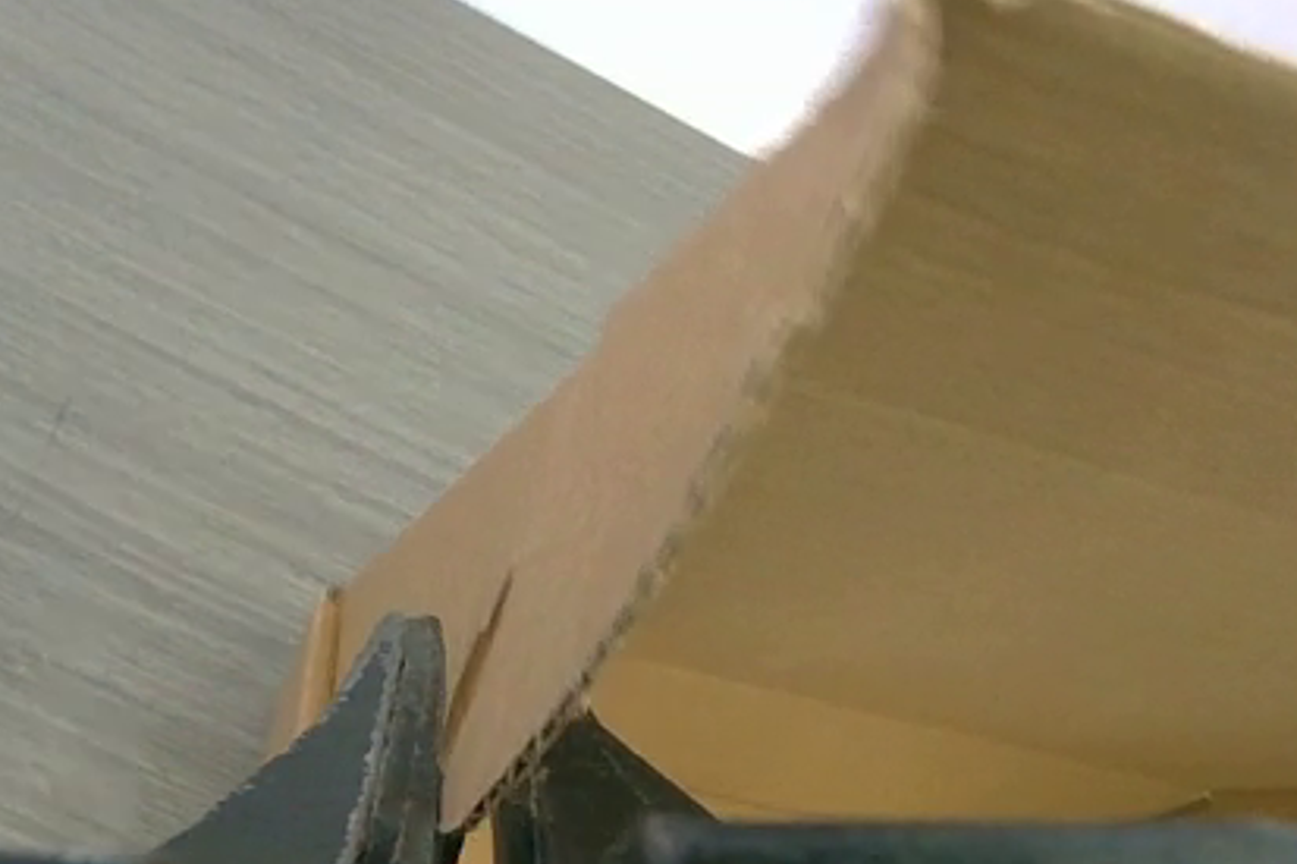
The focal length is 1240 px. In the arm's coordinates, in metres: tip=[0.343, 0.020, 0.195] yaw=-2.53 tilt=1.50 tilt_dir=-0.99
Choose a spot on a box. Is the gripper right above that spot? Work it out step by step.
Box: at (1031, 469)
Spot straight below the gripper: (465, 660)
Gap right in the picture ≈ 0.067 m
Gap up in the picture ≈ 0.024 m
Picture right, in the arm's axes = (cos(yaw), sin(yaw)) = (cos(-2.53), sin(-2.53)) = (-0.819, -0.574)
Picture up, in the arm's axes = (-sin(yaw), cos(yaw)) = (0.574, -0.819)
Move = gap right · picture right + gap up · picture up = 0.067 · (-0.819, -0.574) + 0.024 · (0.574, -0.819) = (-0.041, -0.058) m
Target = tip + move = (0.343, 0.020) + (-0.041, -0.058) = (0.302, -0.038) m
Length of the move = √((-0.041)² + (-0.058)²) = 0.071 m
Lined up (within 0.02 m)? 0.071 ≥ 0.02, so no
